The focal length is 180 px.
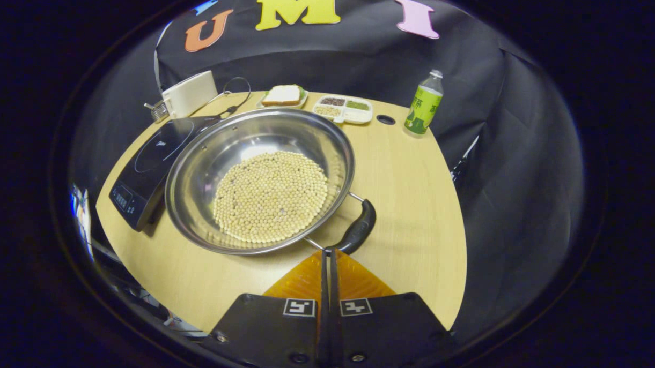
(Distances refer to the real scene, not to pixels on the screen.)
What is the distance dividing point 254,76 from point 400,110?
64.5 centimetres

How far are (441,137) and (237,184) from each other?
33.65 inches

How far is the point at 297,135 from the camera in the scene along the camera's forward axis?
0.304m

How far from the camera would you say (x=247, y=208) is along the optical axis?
23.5 centimetres

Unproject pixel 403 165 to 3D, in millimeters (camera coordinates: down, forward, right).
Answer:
(-44, 327, 156)

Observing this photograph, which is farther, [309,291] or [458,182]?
[458,182]

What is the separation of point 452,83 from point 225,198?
0.874 meters

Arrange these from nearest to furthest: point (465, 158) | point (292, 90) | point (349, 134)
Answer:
point (349, 134) < point (292, 90) < point (465, 158)

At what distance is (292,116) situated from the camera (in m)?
0.294

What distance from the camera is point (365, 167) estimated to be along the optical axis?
0.317m

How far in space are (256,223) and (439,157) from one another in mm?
417

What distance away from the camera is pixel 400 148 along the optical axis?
36.3 cm

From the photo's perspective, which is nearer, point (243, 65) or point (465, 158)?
point (243, 65)

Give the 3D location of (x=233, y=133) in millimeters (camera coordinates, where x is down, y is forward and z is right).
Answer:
(-113, 285, -183)

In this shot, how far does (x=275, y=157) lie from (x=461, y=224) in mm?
372

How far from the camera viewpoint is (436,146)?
0.383 meters

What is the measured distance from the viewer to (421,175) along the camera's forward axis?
0.311 metres

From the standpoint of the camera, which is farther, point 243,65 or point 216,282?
point 243,65

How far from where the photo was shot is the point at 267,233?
0.207 meters

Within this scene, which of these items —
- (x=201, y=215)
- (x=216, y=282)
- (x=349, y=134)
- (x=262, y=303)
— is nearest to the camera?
(x=262, y=303)

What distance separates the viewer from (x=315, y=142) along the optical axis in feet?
0.951

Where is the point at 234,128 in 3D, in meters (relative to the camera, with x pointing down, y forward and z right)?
(-0.124, 0.285, -0.180)

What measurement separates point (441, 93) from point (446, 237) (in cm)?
34.6
